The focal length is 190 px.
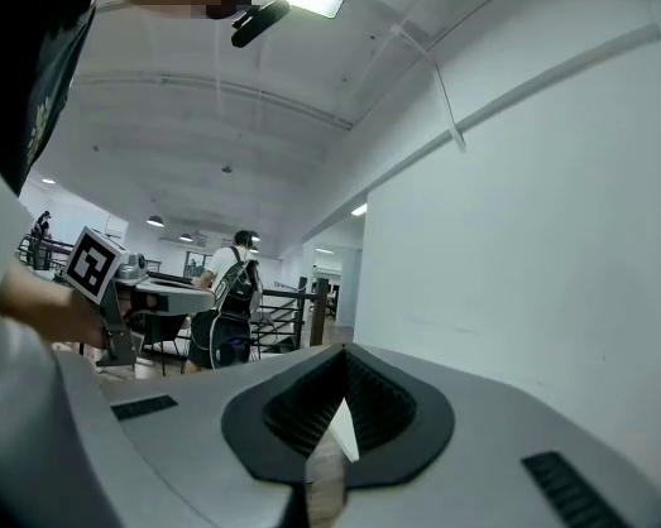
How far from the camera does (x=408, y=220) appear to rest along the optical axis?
121.7 cm

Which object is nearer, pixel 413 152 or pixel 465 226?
pixel 465 226

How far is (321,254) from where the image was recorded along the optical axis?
526.5cm

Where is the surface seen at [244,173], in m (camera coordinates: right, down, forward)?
(-2.202, -2.247, 4.317)

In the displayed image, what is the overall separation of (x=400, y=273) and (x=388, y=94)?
1.908m

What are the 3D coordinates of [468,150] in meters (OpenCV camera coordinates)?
(0.754, -0.619, 0.790)

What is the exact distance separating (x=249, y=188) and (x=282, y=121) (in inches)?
109.25

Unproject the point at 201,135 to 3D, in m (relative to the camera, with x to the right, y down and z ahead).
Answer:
(-2.675, -2.544, 3.009)

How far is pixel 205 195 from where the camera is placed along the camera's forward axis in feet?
17.454

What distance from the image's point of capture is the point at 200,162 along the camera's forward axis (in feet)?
12.691

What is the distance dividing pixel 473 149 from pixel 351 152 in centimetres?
180.3

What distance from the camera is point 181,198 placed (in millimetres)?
5382

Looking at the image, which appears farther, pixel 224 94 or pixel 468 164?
pixel 224 94

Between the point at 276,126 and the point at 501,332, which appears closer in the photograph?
the point at 501,332

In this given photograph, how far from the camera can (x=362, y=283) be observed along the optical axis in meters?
1.674

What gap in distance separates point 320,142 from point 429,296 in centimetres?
328.5

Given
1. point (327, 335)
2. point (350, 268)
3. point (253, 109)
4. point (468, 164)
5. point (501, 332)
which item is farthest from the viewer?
point (350, 268)

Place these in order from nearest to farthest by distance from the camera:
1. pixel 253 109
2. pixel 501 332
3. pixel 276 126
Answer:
pixel 501 332
pixel 253 109
pixel 276 126

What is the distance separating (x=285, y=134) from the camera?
2.974 m

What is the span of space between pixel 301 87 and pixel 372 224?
78.75 inches

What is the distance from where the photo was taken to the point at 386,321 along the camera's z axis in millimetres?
1287

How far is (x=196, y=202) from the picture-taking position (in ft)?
18.195

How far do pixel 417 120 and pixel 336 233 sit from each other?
3.976 meters
